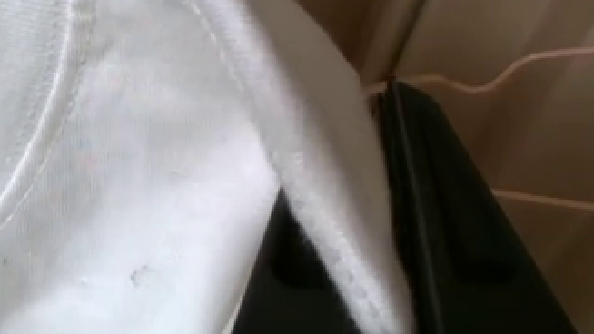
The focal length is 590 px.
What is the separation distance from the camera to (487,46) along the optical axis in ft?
2.164

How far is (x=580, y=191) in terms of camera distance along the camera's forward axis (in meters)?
0.651

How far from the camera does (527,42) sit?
24.46 inches

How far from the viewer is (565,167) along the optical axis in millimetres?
639

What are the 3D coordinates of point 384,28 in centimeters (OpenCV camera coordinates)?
(11.4, -18.2, 75.0)

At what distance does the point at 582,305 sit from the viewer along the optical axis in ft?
2.234

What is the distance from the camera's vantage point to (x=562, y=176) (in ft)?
2.130

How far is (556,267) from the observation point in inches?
28.12

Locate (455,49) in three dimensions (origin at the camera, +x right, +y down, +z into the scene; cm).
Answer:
(18.8, -14.0, 68.3)

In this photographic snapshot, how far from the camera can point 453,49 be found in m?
0.684

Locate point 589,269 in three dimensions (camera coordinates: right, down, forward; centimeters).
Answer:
(33.3, 11.7, 65.9)

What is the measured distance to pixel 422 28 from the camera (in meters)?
0.685

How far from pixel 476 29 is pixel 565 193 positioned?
8.43 inches
